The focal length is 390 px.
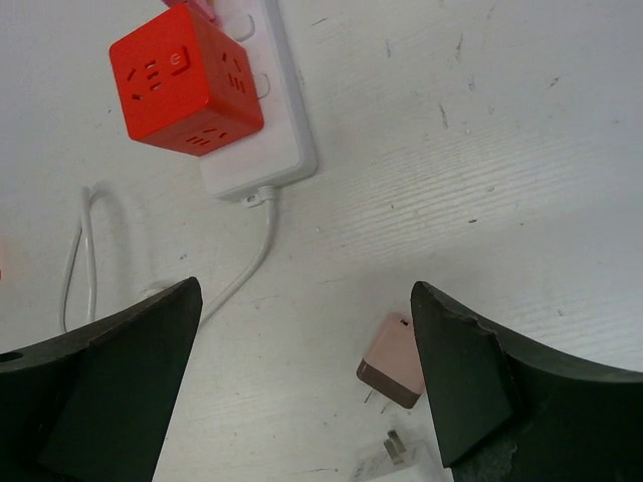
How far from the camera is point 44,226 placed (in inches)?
14.79

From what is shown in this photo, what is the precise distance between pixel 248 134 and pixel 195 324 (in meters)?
0.152

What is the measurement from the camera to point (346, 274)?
0.276 m

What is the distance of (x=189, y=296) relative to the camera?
13.7 centimetres

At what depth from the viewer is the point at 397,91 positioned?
25.8 centimetres

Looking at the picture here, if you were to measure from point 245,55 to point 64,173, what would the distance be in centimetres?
22.5

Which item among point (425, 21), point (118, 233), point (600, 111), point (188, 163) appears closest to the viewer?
point (600, 111)

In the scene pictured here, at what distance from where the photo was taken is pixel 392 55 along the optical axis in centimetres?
25.8

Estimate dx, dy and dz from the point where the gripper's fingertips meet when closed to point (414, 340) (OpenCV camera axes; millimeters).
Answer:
(62, 40, 88)

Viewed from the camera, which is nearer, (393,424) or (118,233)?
(393,424)

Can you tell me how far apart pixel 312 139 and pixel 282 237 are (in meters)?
0.074

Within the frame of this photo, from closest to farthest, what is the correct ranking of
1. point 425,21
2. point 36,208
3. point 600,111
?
point 600,111 < point 425,21 < point 36,208

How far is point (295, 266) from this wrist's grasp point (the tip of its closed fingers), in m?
0.140

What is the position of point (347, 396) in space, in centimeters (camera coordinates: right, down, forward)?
(1.8, 10.7, 28.0)

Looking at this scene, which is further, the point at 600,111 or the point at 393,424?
the point at 393,424

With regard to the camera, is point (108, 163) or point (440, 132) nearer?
point (440, 132)

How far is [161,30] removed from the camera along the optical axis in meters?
0.211

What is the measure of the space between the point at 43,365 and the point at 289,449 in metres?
0.265

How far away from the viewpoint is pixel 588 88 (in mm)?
222

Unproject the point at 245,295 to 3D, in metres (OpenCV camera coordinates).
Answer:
(-0.059, 0.038, 0.304)

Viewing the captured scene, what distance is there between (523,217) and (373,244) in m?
0.094

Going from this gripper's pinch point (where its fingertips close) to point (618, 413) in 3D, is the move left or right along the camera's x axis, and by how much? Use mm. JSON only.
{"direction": "right", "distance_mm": 43}

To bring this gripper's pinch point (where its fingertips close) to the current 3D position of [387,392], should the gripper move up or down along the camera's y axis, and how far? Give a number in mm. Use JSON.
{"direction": "down", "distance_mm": 73}

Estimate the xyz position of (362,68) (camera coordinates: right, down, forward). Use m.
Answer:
(0.027, -0.121, 0.265)

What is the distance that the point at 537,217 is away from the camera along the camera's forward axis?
0.234 m

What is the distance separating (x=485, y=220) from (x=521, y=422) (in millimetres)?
194

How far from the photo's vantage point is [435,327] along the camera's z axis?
0.393 ft
